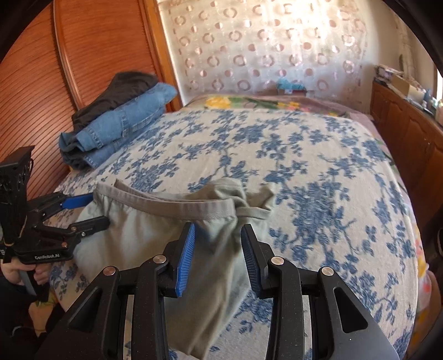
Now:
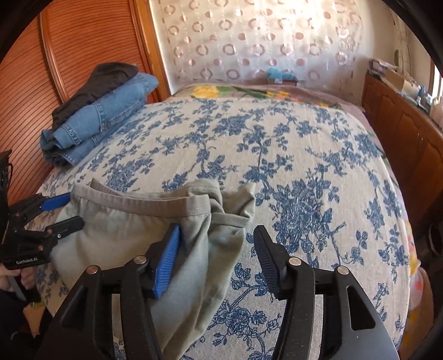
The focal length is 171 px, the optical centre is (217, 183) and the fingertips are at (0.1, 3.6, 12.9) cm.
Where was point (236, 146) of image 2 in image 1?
[255, 153]
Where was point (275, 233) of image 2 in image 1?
[294, 228]
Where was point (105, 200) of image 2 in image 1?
[129, 200]
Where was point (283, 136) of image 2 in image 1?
[298, 143]
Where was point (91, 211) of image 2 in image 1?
[115, 211]
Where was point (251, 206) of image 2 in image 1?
[271, 201]
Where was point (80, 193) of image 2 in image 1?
[104, 192]
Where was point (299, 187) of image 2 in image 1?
[314, 188]
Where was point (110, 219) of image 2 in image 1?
[133, 219]
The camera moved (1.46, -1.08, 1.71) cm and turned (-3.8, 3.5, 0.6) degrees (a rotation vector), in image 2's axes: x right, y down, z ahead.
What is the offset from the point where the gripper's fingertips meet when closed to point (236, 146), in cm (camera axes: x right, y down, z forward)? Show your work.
Match in image 1: (255, 153)
Lens distortion: small
With the camera's turn undone = (255, 153) rotated by (3.8, -3.5, -0.6) degrees = (244, 141)
Disparity in x = 244 - 236 = 8 px, too small to triangulate
Depth by eye: about 21.7 cm
Right of the camera = (x - centre x) * depth / focal length = (236 - 217) * 21.7 / 171 = 2.4 cm
Down from the camera = (y - centre y) * depth / focal length = (146 - 183) * 21.7 / 171 = -4.7 cm
From the fingertips = (right, down, depth) - fingertips = (2.4, -4.7, 21.7) - (0.1, 3.6, 12.9) = (2.3, -8.3, 8.8) cm
If I closed now, would that point be between the fingertips? no
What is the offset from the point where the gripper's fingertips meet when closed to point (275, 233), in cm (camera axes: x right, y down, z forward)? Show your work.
Match in image 1: (294, 228)
Lens distortion: large, but it mostly cancels out here
With the camera's turn undone = (294, 228) rotated by (3.8, -3.5, -0.6) degrees = (281, 214)
Disparity in y = 214 - 233 = -19 px
Pixels from centre = 214 - 183 = 31 px
Depth = (focal length * move down - pixels from centre * move ahead) / disparity = (171 * (-1.08) - 31 * 1.71) / (-19) = (-184.68 - 53.01) / (-19) = -237.69 / (-19) = 12.5 cm
Right of the camera: about 4.6 cm
Down from the camera: about 3.9 cm
From the fingertips = (right, down, depth) - fingertips = (4.6, 3.9, 12.5) - (0.1, 3.6, 12.9) = (4.5, 0.3, -0.4) cm
If I closed now, would that point be between the fingertips? maybe
